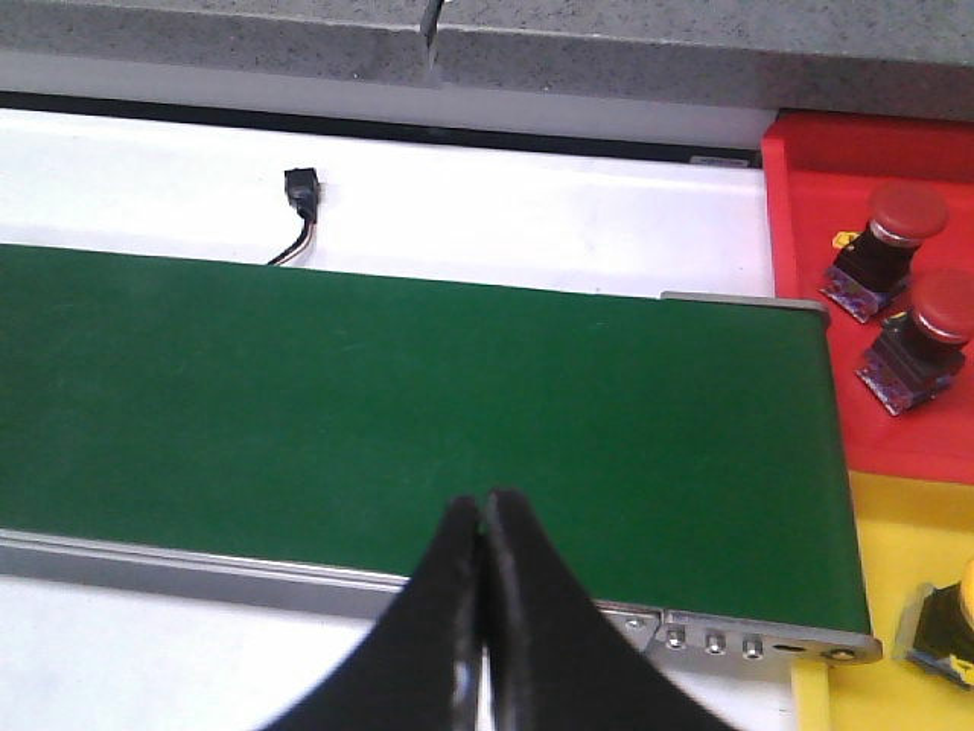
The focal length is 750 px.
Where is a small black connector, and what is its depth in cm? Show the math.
Position in the image: (302, 186)
Opposite edges: (302, 169), (302, 217)
Size in pixels = 217 − 169 = 48 px
Physical size ≈ 3.2 cm
Distance from the camera = focal length × physical size / size in pixels = 750 × 3.2 / 48 = 50.0 cm
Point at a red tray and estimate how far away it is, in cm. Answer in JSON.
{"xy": [827, 160], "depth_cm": 49.0}
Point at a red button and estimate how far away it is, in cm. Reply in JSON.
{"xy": [907, 209], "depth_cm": 37.7}
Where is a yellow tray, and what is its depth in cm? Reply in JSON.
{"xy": [915, 524], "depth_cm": 36.3}
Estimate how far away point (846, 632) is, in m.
0.275
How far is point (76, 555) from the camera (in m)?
0.308
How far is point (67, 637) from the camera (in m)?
0.349
